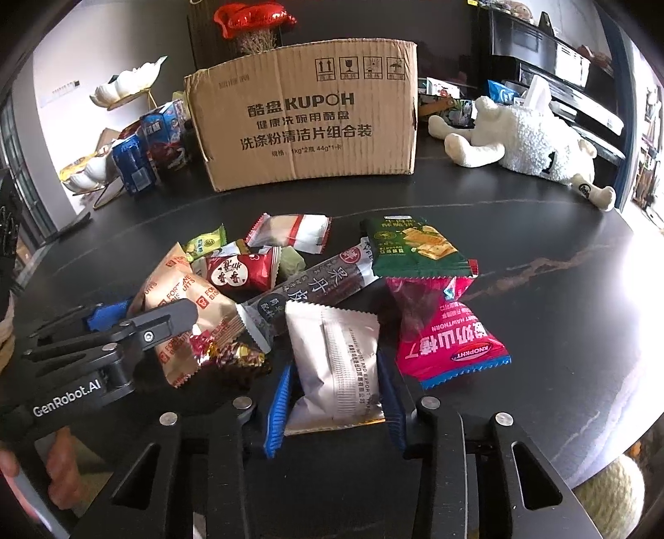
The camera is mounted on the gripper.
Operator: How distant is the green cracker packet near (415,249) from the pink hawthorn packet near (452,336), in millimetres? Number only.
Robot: 51
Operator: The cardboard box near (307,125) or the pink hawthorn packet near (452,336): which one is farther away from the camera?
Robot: cardboard box
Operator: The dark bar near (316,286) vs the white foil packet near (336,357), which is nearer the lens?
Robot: white foil packet
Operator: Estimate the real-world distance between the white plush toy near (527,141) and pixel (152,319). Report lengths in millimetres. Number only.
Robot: 429
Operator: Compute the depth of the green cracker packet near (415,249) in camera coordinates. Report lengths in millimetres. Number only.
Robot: 132
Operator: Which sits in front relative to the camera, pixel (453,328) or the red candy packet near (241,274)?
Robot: pixel (453,328)
